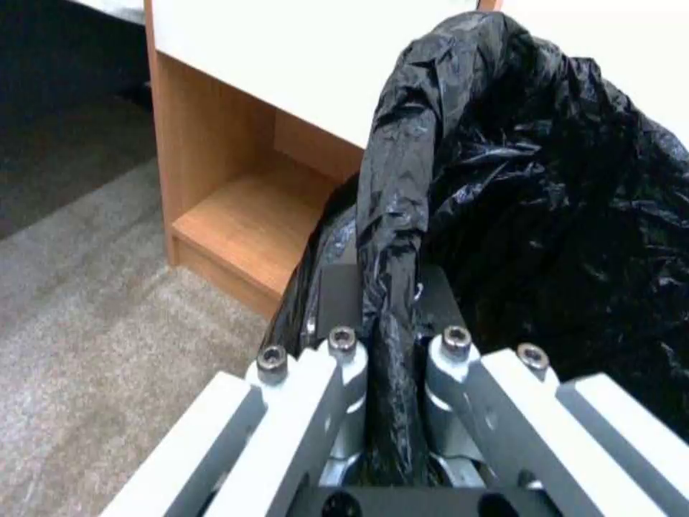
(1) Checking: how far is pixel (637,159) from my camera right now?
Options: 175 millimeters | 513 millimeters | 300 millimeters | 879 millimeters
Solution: 175 millimeters
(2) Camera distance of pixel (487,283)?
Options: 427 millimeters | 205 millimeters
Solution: 205 millimeters
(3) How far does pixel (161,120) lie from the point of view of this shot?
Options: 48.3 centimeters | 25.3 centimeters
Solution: 48.3 centimeters
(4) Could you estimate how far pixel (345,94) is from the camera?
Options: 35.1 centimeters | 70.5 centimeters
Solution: 35.1 centimeters
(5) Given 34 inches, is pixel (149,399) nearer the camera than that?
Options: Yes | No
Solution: Yes
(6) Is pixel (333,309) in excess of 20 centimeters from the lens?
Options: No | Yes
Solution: No
